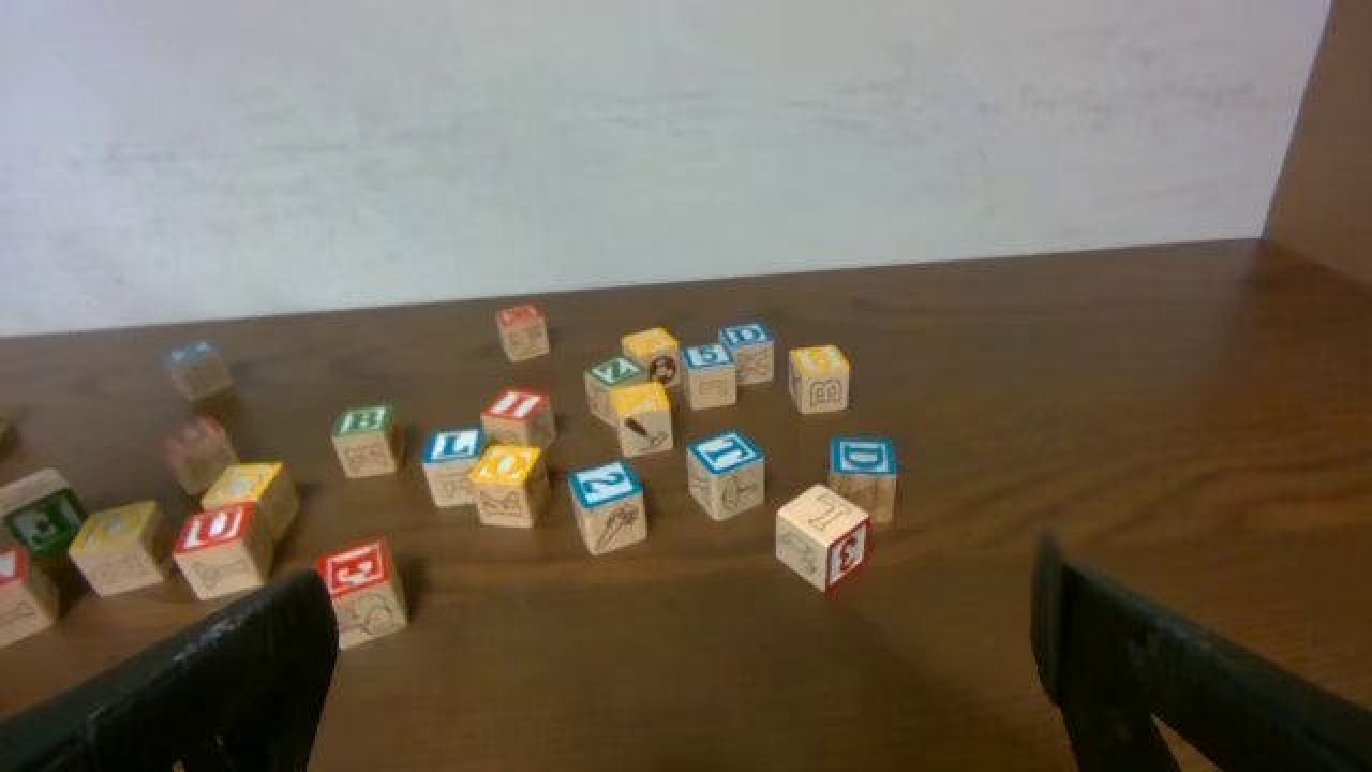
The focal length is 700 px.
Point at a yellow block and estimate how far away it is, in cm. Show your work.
Pixel: (506, 464)
Edge pixels: (479, 465), (534, 465)
Size in the image = 534 - 479 = 55 px
Real size ≈ 2.9 cm
Depth = focal length · real size / size in the image = 700 · 2.9 / 55 = 36.9 cm
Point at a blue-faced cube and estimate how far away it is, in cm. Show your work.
Pixel: (725, 468)
Edge pixels: (711, 436), (742, 511)
Size in the image = √((742 - 711)² + (511 - 436)²) = 81 px
Real size ≈ 4.1 cm
Depth = focal length · real size / size in the image = 700 · 4.1 / 81 = 35.4 cm
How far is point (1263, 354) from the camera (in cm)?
45.5
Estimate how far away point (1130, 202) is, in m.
0.611
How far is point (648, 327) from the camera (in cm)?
54.8
